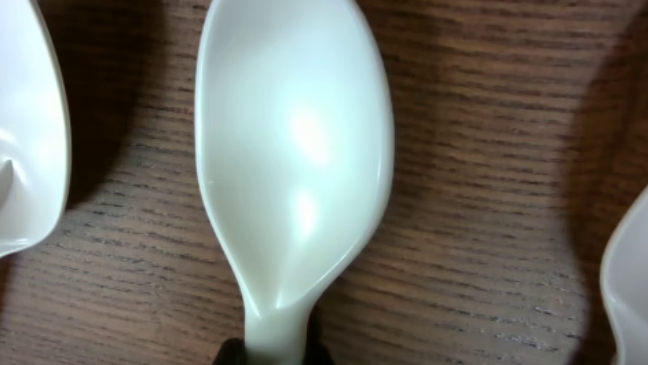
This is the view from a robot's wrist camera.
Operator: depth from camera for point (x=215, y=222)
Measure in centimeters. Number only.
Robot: 8
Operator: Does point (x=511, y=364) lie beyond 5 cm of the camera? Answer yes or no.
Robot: Yes
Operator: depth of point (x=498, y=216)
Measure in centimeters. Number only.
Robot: 8
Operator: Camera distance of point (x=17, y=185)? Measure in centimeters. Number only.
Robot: 8
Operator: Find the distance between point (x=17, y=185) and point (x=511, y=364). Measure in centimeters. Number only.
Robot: 10
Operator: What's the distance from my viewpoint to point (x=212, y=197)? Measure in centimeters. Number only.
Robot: 8
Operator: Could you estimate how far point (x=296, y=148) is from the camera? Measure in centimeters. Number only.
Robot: 8
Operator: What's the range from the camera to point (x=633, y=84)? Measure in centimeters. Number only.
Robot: 7
